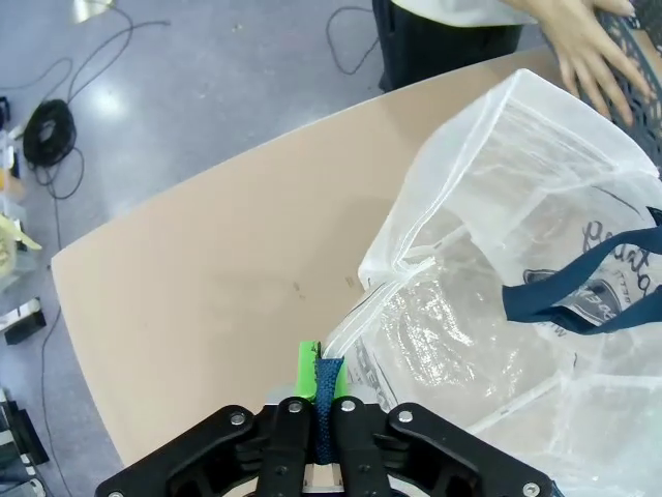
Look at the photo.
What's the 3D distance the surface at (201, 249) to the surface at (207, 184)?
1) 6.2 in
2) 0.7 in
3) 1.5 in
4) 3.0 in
4
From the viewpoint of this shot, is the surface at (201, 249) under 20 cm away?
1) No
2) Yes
1
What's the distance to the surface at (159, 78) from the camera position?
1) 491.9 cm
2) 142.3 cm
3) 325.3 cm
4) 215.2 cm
2
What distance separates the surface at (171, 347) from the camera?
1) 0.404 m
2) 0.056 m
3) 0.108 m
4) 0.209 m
1
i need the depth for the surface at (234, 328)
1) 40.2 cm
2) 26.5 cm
1
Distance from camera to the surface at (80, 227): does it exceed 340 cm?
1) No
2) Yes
1
